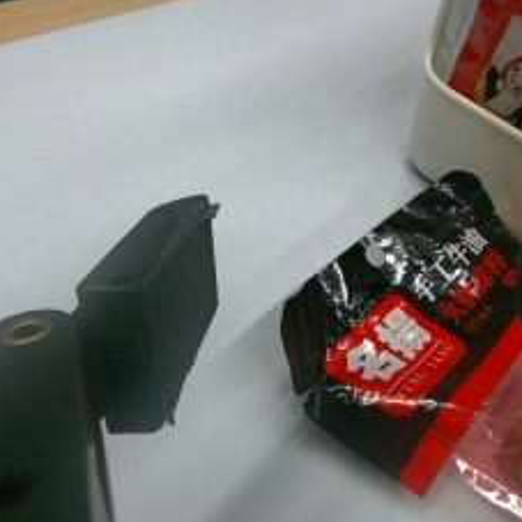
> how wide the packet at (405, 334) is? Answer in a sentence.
A gripper closing on the packet at (405, 334) needs an opening of about 6.4 cm.
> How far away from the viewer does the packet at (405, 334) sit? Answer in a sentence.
The distance from the camera to the packet at (405, 334) is 16.6 cm.
